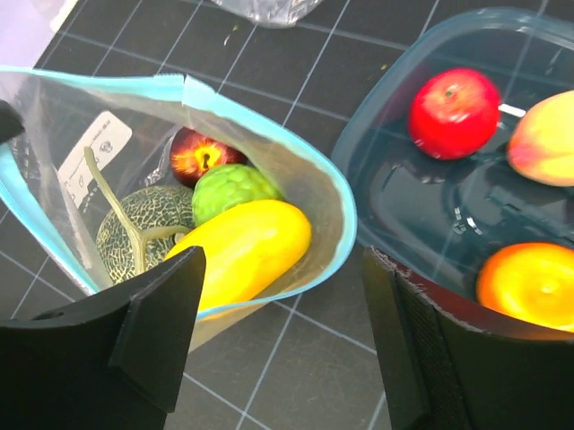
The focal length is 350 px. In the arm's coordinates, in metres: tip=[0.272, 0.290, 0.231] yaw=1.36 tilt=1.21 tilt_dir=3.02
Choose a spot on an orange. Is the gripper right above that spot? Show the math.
Orange: pixel (525, 282)
Going straight down, the gripper lands at: (337, 300)
Offset right in the picture ≈ 0.149 m
Offset up in the picture ≈ 0.005 m
Picture right, in the arm's axes = (cos(yaw), sin(yaw)) = (cos(1.36), sin(1.36)) = (0.209, 0.978)
Picture up, in the arm's axes = (-sin(yaw), cos(yaw)) = (-0.978, 0.209)
Move = offset right × picture right + offset up × picture up = 0.149 × (0.209, 0.978) + 0.005 × (-0.978, 0.209) = (0.026, 0.147) m
Target = tip + move = (0.272, 0.290) + (0.026, 0.147) = (0.298, 0.437) m
Distance to move = √(0.026² + 0.147²) = 0.149 m
Lined up (within 0.02 m)? 0.149 ≥ 0.02, so no
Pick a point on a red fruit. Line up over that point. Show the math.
Red fruit: pixel (453, 116)
Going straight down, the gripper lands at: (337, 300)
Offset right in the picture ≈ 0.114 m
Offset up in the picture ≈ 0.146 m
Picture right, in the arm's axes = (cos(yaw), sin(yaw)) = (cos(1.36), sin(1.36)) = (0.209, 0.978)
Picture up, in the arm's axes = (-sin(yaw), cos(yaw)) = (-0.978, 0.209)
Move = offset right × picture right + offset up × picture up = 0.114 × (0.209, 0.978) + 0.146 × (-0.978, 0.209) = (-0.119, 0.142) m
Target = tip + move = (0.272, 0.290) + (-0.119, 0.142) = (0.153, 0.432) m
Distance to move = √((-0.119)² + 0.142²) = 0.185 m
Already lined up (within 0.02 m)? 0.185 ≥ 0.02, so no
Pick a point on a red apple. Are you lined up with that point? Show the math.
Red apple: pixel (194, 152)
Going straight down, the gripper lands at: (337, 300)
Offset right in the picture ≈ -0.108 m
Offset up in the picture ≈ 0.119 m
Picture right, in the arm's axes = (cos(yaw), sin(yaw)) = (cos(1.36), sin(1.36)) = (0.209, 0.978)
Picture up, in the arm's axes = (-sin(yaw), cos(yaw)) = (-0.978, 0.209)
Move = offset right × picture right + offset up × picture up = -0.108 × (0.209, 0.978) + 0.119 × (-0.978, 0.209) = (-0.139, -0.081) m
Target = tip + move = (0.272, 0.290) + (-0.139, -0.081) = (0.133, 0.209) m
Distance to move = √((-0.139)² + (-0.081)²) = 0.161 m
Lined up (within 0.02 m)? 0.161 ≥ 0.02, so no
